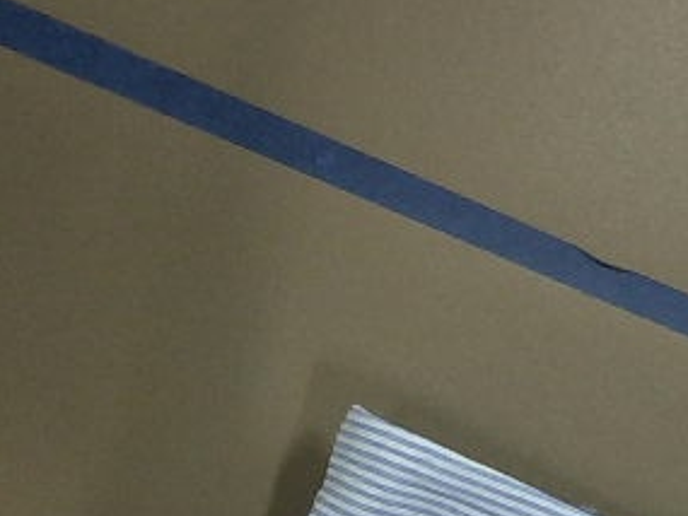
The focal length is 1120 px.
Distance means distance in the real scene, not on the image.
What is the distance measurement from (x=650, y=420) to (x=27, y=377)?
14.1 cm

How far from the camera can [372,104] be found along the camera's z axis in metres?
0.26

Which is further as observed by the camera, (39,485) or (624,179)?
(624,179)

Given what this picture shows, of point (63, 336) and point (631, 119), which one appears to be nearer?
point (63, 336)

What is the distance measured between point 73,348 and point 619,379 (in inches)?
4.87

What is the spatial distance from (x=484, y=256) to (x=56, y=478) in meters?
0.10

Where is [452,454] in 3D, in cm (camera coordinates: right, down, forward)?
(2.3, 4.2, 23.4)

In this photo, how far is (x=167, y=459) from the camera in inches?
9.43

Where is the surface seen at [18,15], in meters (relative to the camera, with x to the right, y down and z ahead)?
(-0.067, -0.050, 0.249)

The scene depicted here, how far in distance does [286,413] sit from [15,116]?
83mm

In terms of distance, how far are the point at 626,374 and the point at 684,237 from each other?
38 mm

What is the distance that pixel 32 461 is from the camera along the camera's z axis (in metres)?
0.23

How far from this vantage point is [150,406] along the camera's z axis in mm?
241

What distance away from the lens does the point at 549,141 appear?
0.27 meters

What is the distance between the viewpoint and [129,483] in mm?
237

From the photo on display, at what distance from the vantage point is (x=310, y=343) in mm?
250

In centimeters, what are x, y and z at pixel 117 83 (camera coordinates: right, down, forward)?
(-4.7, -3.6, 25.1)

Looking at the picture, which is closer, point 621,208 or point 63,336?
point 63,336

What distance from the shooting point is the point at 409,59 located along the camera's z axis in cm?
26.4

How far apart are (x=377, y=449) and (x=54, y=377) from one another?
68 mm

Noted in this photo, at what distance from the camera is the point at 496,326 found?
0.26 m
